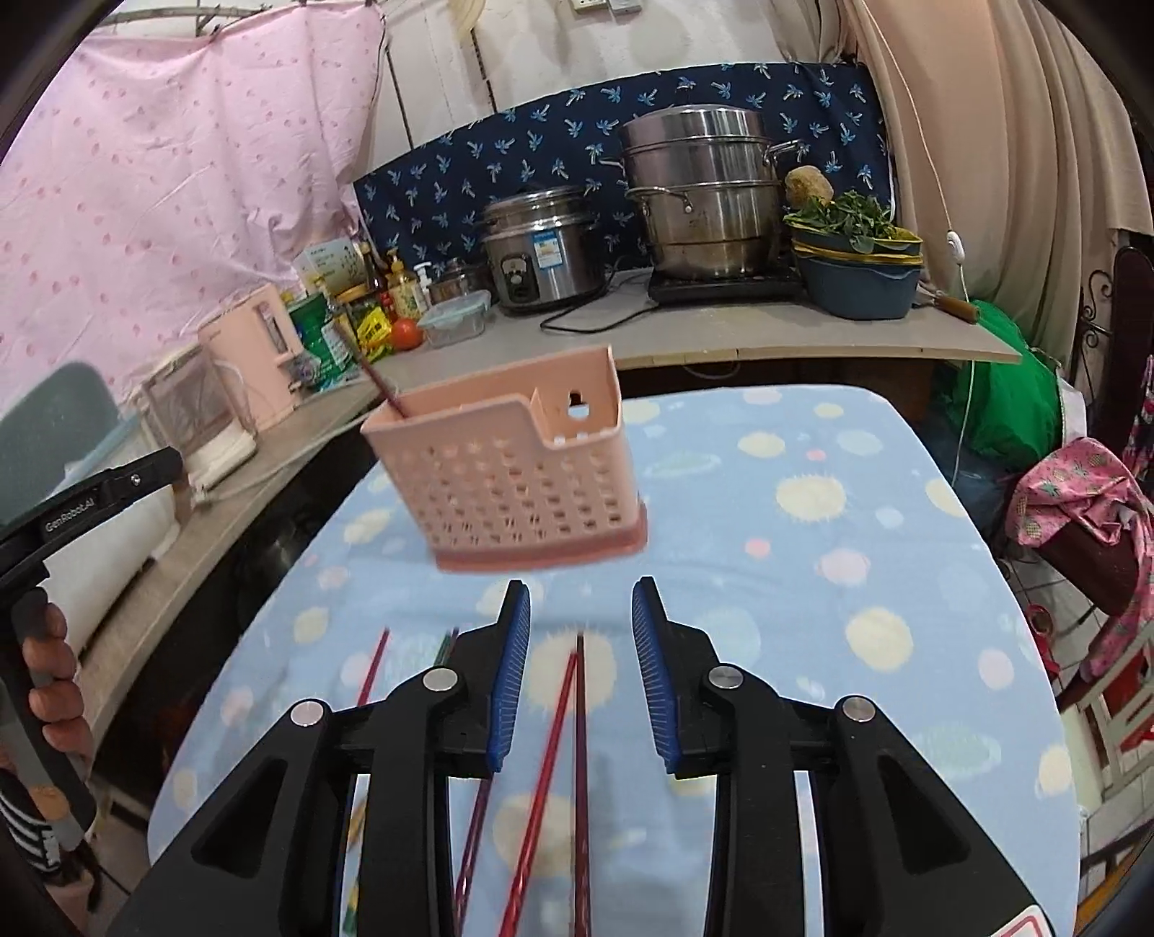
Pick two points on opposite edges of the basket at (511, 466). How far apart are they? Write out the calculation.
Real size ≈ 15.9 cm
Edges: (483, 372), (523, 569)
Apparent size = √((523 − 483)² + (569 − 372)²) = 201 px
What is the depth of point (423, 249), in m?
1.14
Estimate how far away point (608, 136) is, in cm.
83.7
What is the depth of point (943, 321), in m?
0.54
